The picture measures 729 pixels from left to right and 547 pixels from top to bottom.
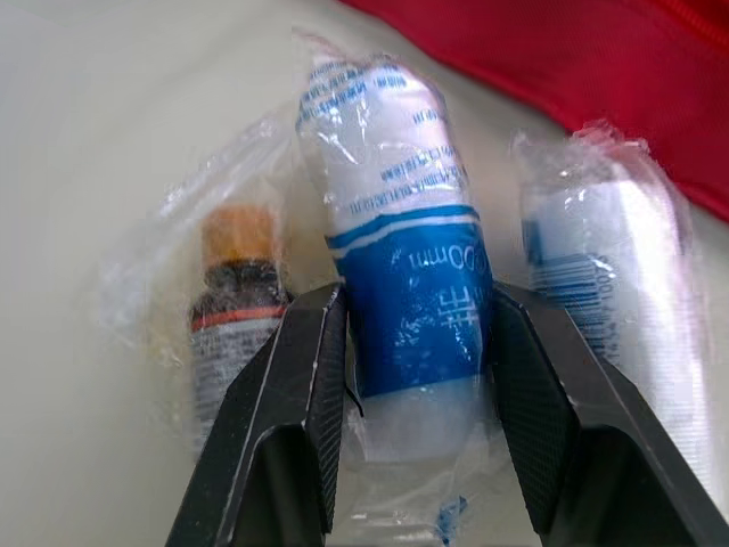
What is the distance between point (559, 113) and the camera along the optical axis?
11.6cm

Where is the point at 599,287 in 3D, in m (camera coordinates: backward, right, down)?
(-0.085, 0.046, 0.003)

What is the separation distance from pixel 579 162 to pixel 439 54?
62mm

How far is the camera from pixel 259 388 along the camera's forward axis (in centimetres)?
6.2

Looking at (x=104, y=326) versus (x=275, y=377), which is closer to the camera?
(x=275, y=377)

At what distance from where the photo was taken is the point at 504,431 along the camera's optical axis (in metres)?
0.081

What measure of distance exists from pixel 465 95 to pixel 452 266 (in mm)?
68

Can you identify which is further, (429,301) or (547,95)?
(547,95)

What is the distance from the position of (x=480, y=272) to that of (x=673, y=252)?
39 millimetres

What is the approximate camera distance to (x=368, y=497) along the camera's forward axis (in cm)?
8.8

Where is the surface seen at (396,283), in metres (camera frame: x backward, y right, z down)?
(-0.083, 0.006, 0.002)

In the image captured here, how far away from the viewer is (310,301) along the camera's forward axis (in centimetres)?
8.3

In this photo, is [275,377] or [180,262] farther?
[180,262]

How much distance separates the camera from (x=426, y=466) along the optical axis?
8.3 cm

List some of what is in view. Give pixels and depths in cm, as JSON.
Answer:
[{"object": "bottle", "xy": [387, 205], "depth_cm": 8.7}, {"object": "brown vial", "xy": [234, 286], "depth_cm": 10.3}]

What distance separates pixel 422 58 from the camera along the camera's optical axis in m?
0.133

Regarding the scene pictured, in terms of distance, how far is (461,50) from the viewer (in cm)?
12.9
